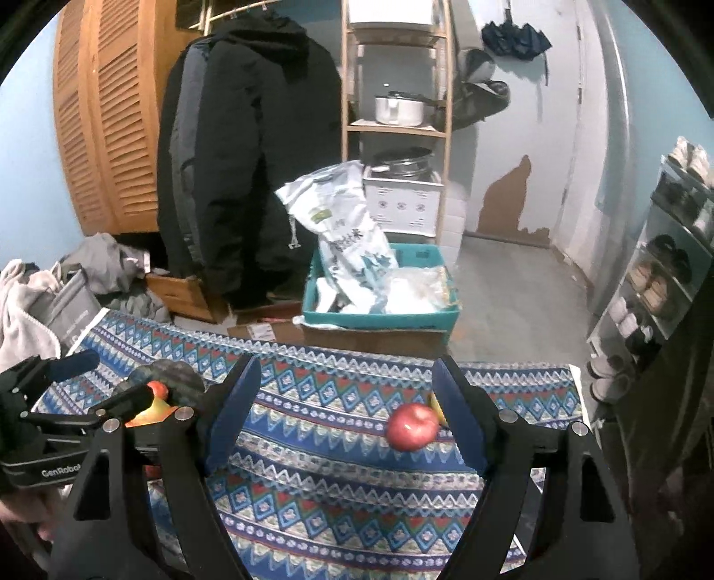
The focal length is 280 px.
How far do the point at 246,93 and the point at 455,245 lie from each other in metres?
1.025

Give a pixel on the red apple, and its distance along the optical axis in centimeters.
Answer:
(411, 427), 32.0 centimeters

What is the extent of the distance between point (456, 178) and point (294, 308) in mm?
802

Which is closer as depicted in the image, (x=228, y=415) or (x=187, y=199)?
(x=228, y=415)

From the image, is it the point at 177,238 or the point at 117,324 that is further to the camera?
the point at 177,238

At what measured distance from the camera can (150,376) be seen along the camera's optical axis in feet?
1.379

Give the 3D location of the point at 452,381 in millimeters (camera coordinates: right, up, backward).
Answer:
(39, -34, -92)

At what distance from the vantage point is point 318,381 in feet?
1.412

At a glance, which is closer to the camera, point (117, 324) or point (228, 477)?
point (228, 477)

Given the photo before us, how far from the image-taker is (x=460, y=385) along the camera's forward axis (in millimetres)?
87

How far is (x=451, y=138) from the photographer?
872mm

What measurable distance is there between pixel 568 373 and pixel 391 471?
1.209 feet

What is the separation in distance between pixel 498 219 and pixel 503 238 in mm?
149

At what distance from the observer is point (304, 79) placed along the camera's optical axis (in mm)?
631

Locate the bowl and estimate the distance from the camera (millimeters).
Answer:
[172, 373], 436 millimeters

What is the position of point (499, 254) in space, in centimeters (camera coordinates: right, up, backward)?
(90.6, 19.9, -143.5)

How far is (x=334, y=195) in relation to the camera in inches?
24.60

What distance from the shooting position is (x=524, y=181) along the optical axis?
4.283ft

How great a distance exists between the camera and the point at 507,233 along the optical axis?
1.536 metres
